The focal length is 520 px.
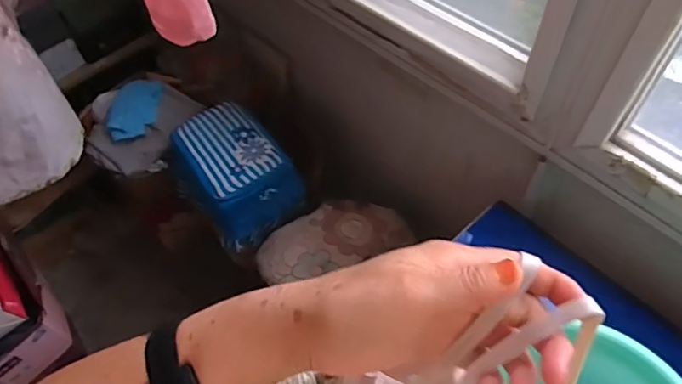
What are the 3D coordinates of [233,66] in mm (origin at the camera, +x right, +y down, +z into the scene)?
(-314, -367, 1519)

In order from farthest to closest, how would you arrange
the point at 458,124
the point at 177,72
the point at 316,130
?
the point at 177,72
the point at 316,130
the point at 458,124

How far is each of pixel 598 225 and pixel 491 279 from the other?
0.772 m

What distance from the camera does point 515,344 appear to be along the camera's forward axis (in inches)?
11.23

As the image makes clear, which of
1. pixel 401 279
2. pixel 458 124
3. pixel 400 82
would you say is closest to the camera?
pixel 401 279

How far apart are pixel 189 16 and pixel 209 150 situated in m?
0.823

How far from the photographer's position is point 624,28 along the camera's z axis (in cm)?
65.9

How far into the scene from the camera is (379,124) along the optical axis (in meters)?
1.304

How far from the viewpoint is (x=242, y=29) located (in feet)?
4.942

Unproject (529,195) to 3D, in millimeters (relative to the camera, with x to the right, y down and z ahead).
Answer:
(356, 7, 983)

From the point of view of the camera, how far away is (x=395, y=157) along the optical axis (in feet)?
4.137

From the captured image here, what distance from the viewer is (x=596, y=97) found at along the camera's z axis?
0.752m

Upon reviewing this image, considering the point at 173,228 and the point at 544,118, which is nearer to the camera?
the point at 544,118

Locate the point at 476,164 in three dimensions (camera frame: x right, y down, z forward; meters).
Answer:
(0.283, -0.058, 1.083)

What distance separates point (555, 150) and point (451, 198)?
30.8 centimetres

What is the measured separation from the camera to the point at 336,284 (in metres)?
0.274

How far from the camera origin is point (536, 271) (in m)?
0.286

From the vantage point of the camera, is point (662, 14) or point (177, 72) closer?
point (662, 14)

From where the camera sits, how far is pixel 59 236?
167.0 cm

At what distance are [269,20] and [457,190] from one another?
0.729m

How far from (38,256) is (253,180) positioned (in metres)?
0.861

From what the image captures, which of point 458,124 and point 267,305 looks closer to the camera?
point 267,305

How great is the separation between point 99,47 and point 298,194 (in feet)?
2.296
